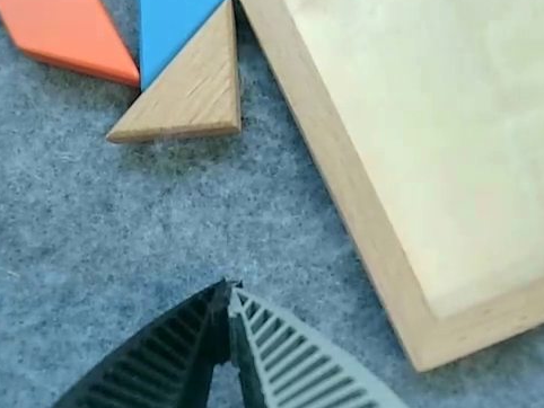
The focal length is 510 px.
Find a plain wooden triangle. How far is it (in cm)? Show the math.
Location: (192, 100)
Edges: (167, 67), (239, 130)
Apparent size = √((239 - 167)² + (130 - 67)²) = 96 px
Real size ≈ 2.4 cm
Distance = focal length · real size / apparent size = 510 · 2.4 / 96 = 12.8 cm
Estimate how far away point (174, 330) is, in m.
0.11
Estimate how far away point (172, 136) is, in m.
0.13
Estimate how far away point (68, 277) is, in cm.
13.7
